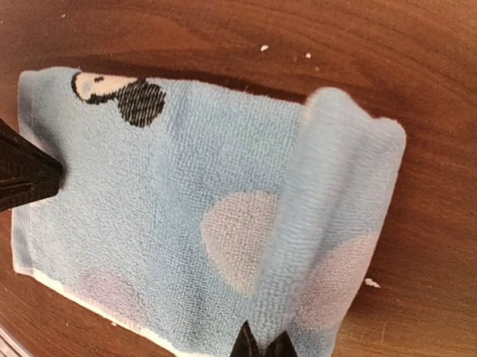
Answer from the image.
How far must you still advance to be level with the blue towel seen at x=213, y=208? about 3.3 cm
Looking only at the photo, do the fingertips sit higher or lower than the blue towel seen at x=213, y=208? lower
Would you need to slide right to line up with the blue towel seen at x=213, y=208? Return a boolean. false
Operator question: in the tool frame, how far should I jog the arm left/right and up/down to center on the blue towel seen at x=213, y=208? left by 2.0 cm, up by 3.7 cm
